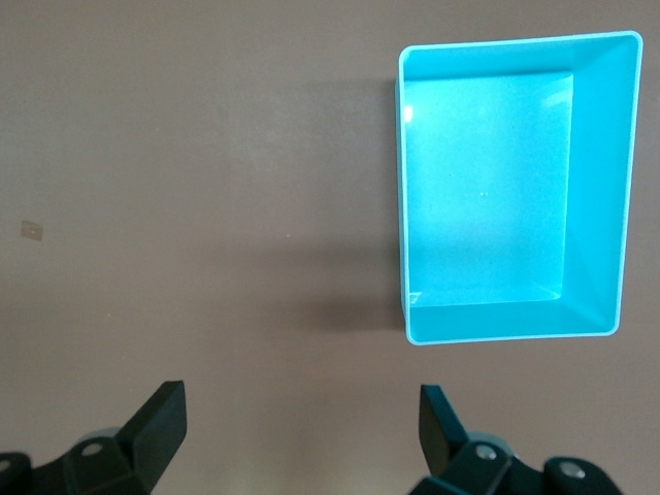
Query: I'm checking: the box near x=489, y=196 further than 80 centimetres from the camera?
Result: No.
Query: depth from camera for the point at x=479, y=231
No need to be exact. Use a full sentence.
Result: Relative to the camera, the point at x=479, y=231 sits at a depth of 53 centimetres.
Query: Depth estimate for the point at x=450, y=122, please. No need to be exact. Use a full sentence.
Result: Looking through the camera, the point at x=450, y=122 is about 51 centimetres away.
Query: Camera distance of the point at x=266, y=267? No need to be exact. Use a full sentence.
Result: The z-distance from the camera to the point at x=266, y=267 is 55 centimetres.
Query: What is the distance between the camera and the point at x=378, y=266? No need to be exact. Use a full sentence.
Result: The z-distance from the camera to the point at x=378, y=266 is 54 centimetres.
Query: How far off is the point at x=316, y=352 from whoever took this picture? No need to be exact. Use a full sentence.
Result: The photo places the point at x=316, y=352 at a depth of 57 centimetres.
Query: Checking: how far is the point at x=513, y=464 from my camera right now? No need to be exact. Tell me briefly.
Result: The point at x=513, y=464 is at a depth of 10 centimetres.
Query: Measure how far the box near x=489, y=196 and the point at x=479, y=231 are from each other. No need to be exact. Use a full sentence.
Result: From the box near x=489, y=196 to the point at x=479, y=231 it is 5 centimetres.
